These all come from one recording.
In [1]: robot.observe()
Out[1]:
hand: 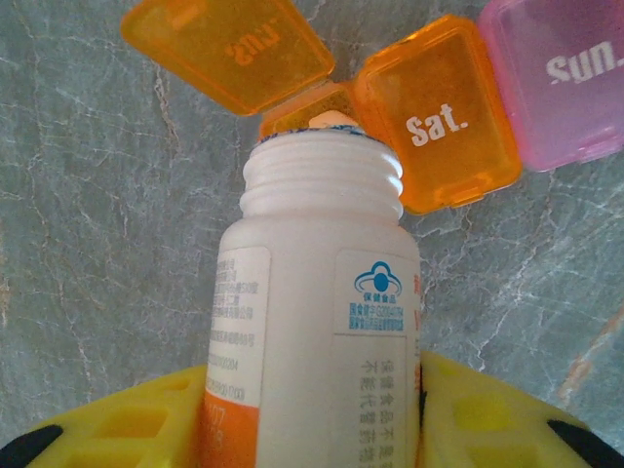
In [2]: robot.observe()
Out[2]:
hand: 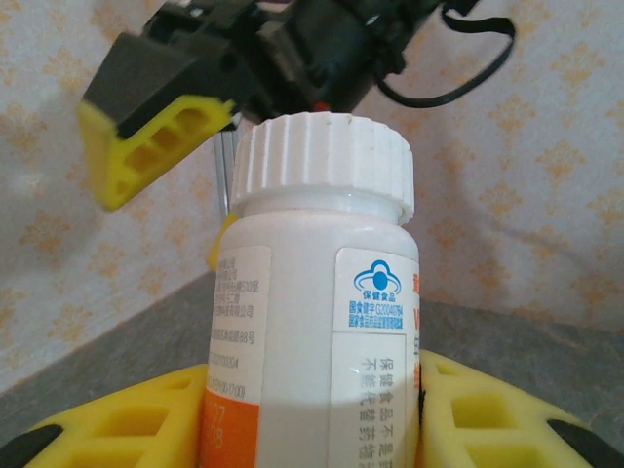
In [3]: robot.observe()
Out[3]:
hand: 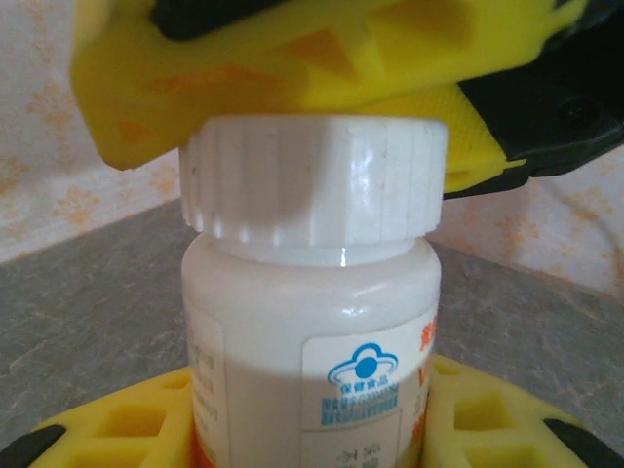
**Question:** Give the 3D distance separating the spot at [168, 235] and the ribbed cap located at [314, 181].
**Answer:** About 50.8 centimetres

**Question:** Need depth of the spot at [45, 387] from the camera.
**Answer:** About 29.6 centimetres

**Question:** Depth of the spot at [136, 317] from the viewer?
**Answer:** About 37.5 centimetres

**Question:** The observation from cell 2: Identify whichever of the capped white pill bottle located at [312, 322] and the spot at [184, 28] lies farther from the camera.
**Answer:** The spot at [184, 28]

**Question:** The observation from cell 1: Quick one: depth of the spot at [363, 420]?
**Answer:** About 6.2 centimetres

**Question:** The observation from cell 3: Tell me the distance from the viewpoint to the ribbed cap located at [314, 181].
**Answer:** About 4.8 centimetres

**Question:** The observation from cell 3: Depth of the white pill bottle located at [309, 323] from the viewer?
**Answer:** About 5.1 centimetres

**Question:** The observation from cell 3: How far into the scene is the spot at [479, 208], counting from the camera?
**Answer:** About 59.3 centimetres

